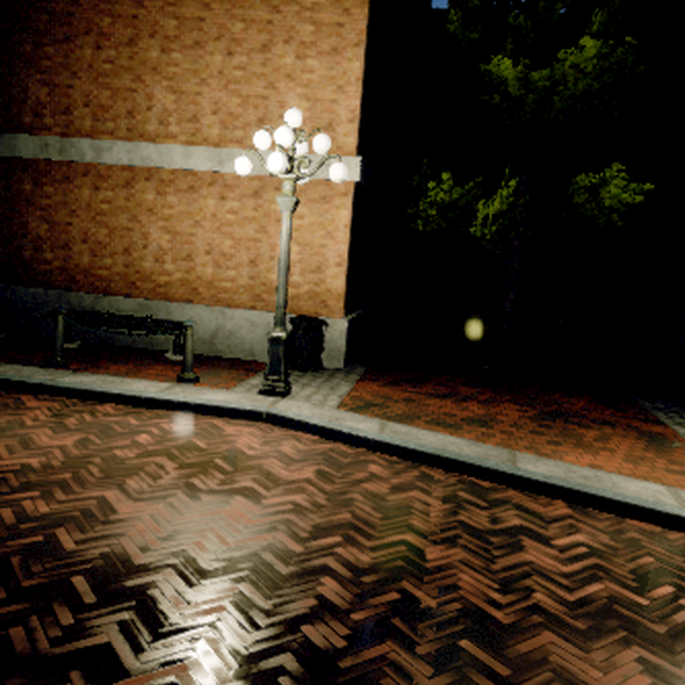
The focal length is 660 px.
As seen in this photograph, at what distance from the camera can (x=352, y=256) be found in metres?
11.7

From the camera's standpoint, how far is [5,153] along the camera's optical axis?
11.8 metres

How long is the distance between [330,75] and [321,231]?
2.47 meters

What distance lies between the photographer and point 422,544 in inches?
196

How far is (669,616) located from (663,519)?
1650 millimetres

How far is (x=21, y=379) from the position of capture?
28.0 feet

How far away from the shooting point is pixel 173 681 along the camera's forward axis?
319cm

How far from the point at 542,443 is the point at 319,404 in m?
2.83

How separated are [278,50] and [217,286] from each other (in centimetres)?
399

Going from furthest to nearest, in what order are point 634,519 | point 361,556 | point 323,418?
point 323,418 > point 634,519 > point 361,556

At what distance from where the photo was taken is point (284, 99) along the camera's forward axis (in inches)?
432

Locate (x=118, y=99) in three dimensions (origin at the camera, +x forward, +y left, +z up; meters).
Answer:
(11.45, 3.82, 4.11)

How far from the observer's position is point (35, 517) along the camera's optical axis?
4.91m

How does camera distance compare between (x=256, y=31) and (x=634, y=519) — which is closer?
(x=634, y=519)

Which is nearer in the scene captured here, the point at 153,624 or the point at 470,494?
the point at 153,624

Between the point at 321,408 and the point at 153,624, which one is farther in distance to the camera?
the point at 321,408

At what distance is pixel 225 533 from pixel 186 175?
26.3ft

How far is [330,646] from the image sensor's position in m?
3.58

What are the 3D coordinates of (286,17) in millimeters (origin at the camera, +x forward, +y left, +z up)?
(10819, 889, 5196)

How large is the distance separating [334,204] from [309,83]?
77.2 inches

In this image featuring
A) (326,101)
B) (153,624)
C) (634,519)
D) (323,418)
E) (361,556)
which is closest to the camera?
(153,624)

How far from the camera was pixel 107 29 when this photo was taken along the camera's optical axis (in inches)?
446

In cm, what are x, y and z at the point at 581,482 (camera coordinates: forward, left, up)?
(631, -232, -137)
